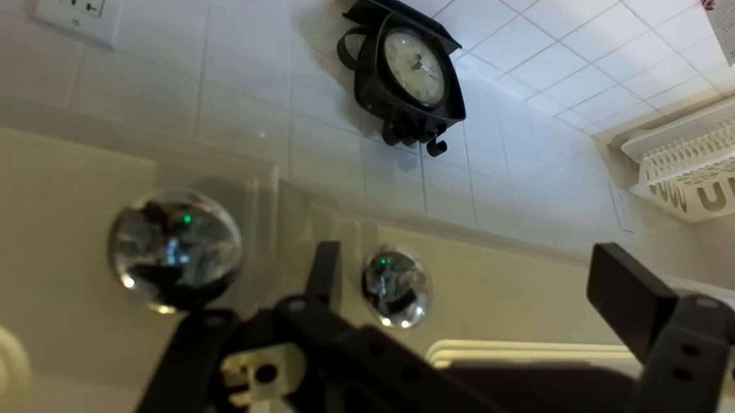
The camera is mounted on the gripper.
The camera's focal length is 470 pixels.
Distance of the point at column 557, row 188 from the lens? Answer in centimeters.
about 93.0 cm
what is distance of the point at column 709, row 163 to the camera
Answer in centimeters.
about 103.5 cm
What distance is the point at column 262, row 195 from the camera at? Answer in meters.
about 0.152 m
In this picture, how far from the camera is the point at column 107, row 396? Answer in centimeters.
about 10.8 cm
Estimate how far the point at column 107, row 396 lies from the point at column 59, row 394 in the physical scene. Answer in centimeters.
about 0.9 cm
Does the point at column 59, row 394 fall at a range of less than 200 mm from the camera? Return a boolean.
true
